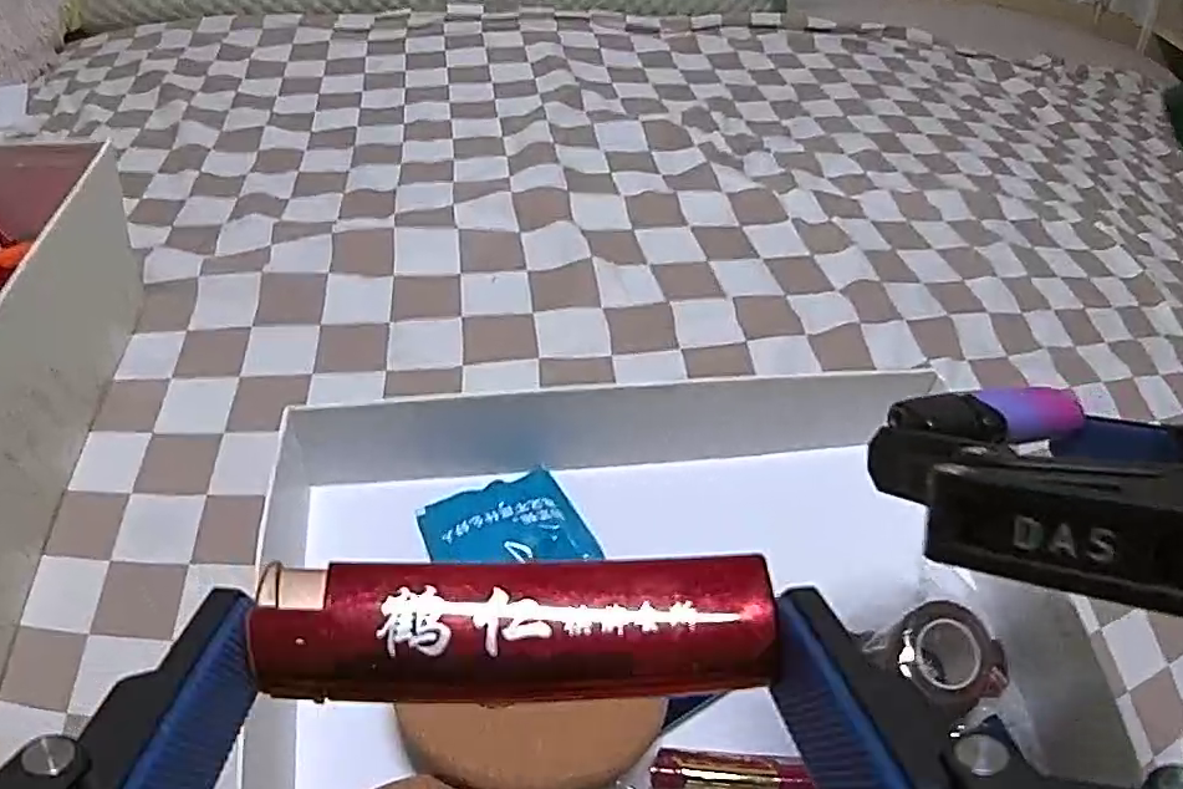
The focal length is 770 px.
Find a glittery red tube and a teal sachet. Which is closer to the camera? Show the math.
Glittery red tube: pixel (515, 631), depth: about 10.5 cm
Teal sachet: pixel (509, 523), depth: about 31.3 cm
Comparison: 10.5 < 31.3
Closer: glittery red tube
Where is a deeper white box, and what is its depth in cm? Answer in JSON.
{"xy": [16, 417], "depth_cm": 27.7}
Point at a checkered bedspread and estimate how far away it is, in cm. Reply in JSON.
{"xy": [640, 193], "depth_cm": 51.6}
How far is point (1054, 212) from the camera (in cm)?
55.2
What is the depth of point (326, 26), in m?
0.73
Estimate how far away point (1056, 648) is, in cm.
24.4
